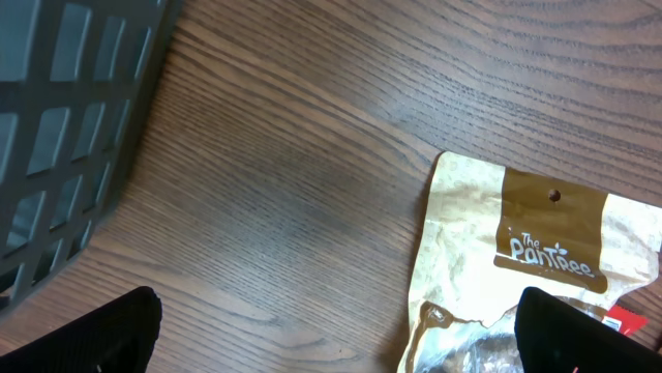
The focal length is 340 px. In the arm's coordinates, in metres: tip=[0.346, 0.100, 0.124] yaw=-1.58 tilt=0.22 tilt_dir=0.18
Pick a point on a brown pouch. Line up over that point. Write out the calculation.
Brown pouch: at (524, 229)
Going straight down, the gripper lands at: (339, 190)
Error right in the picture: about 0.114 m
Error up in the picture: about -0.018 m
Picture right, in the arm's axes = (cos(yaw), sin(yaw)) = (cos(-1.58), sin(-1.58)) = (-0.009, -1.000)
Picture up, in the arm's axes = (-sin(yaw), cos(yaw)) = (1.000, -0.009)
Move = error right * picture right + error up * picture up = 0.114 * (-0.009, -1.000) + (-0.018) * (1.000, -0.009) = (-0.019, -0.114) m
Goal = tip + move = (0.346, 0.100) + (-0.019, -0.114) = (0.327, -0.014) m
Distance to move = sqrt((-0.019)^2 + (-0.114)^2) = 0.116 m
Lined up already (within 0.02 m)? 0.116 >= 0.02, so no
